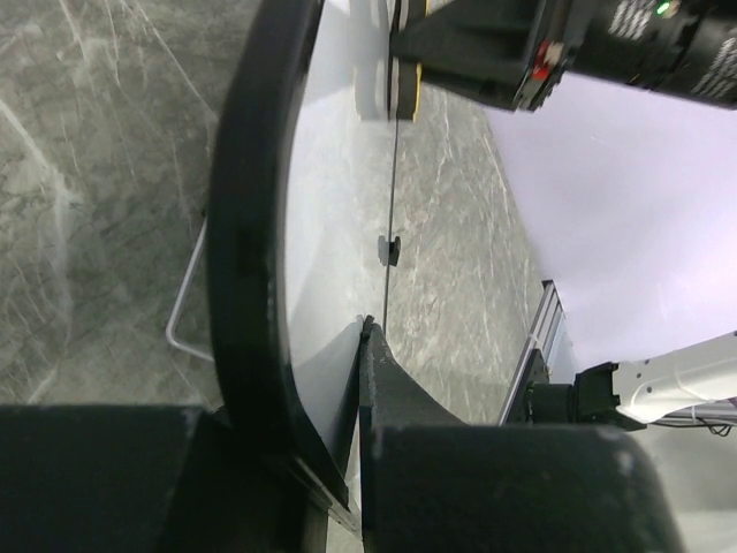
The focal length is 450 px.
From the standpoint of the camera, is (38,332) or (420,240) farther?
(420,240)

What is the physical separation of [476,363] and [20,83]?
500mm

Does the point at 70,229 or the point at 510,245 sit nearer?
the point at 70,229

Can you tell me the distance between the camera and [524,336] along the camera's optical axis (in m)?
0.710

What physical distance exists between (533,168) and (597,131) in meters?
0.111

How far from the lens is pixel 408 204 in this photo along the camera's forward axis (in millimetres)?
484

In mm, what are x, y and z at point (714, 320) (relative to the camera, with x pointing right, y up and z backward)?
(594, -71, -761)

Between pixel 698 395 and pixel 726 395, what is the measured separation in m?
0.024

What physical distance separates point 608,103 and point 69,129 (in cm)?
70.4

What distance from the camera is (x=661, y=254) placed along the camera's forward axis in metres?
0.745

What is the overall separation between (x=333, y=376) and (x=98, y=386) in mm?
187

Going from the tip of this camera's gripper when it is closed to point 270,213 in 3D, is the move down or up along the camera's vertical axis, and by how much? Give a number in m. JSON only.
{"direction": "up", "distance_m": 0.027}

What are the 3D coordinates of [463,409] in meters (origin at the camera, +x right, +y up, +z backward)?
(0.111, -0.150, -0.518)

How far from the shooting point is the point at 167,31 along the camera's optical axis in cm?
28.3

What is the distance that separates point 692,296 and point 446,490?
90.9cm

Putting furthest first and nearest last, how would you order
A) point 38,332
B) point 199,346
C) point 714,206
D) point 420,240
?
point 714,206 > point 420,240 > point 199,346 > point 38,332

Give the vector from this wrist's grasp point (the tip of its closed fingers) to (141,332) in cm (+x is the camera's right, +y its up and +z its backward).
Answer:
(-11.7, -1.1, -9.5)

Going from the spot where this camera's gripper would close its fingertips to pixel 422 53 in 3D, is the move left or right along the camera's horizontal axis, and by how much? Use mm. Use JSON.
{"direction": "right", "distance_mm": 38}

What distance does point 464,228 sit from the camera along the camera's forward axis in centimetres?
59.1

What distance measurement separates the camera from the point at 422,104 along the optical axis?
545mm

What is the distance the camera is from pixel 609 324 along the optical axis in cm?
85.6

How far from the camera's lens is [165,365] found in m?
0.253

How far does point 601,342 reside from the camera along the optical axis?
2.901ft

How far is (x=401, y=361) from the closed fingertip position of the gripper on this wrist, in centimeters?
29.3

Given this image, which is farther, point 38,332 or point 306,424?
point 38,332

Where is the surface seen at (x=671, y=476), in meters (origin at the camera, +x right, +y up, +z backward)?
(0.688, -0.444, -1.004)

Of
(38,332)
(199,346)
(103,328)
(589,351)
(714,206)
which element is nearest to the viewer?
(38,332)
